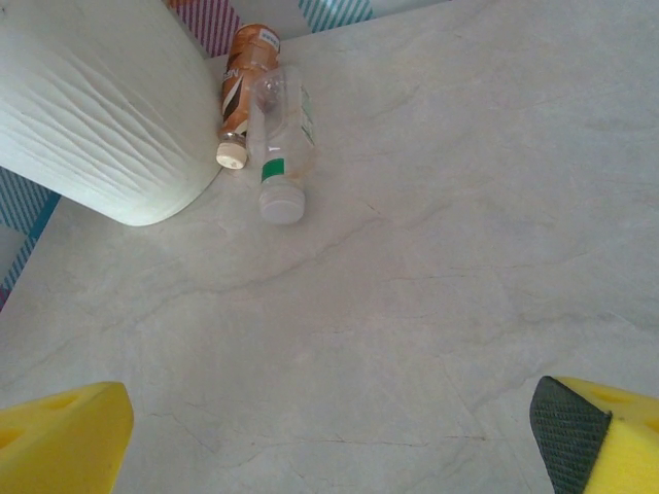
the white cap at pixel [282, 205] camera range:
356 millimetres
lateral correction for the white cap at pixel [282, 205]:
left 40 millimetres
